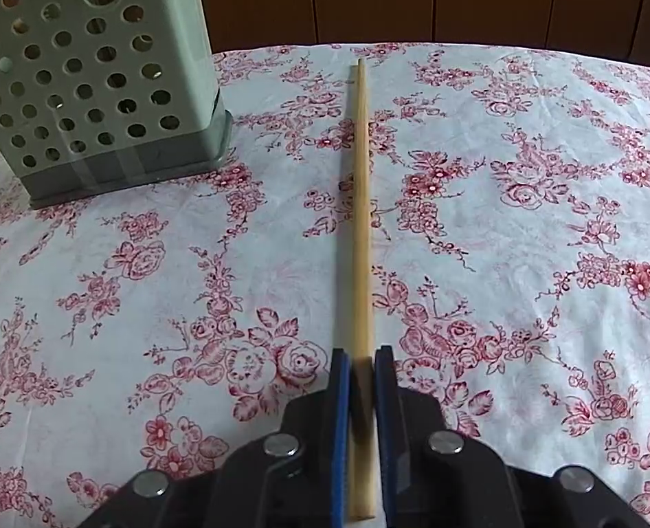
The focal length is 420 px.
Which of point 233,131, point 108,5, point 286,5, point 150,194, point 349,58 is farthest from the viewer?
point 286,5

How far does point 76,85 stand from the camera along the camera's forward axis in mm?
156

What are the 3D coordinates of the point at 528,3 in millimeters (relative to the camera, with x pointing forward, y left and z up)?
(1060, -640, 850)

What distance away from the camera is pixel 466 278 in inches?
5.80

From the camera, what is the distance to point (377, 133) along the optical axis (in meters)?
0.21

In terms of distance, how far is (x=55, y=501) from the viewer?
105 mm

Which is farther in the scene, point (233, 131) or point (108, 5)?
point (233, 131)

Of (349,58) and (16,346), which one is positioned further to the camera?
(349,58)

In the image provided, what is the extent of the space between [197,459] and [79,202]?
16.0cm

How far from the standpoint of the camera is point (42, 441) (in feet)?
0.39

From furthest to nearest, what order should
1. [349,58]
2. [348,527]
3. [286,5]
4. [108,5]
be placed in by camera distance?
1. [286,5]
2. [349,58]
3. [108,5]
4. [348,527]

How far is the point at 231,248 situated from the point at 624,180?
0.20 meters

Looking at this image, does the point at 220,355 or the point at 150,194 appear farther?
the point at 150,194

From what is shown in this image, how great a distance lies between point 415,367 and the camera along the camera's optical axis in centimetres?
12.8

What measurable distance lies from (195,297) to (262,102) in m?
0.14

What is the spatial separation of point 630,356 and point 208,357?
147mm

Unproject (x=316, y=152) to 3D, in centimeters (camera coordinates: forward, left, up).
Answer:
(20.4, 0.5, 5.5)

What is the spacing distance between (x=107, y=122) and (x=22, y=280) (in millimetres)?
88

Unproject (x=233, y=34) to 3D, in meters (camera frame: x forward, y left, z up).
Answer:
(1.184, 0.305, 0.724)

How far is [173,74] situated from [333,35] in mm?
1225

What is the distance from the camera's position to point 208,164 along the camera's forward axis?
20.2 cm

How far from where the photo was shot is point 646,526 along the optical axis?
0.05 meters

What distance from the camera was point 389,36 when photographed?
3.936 ft
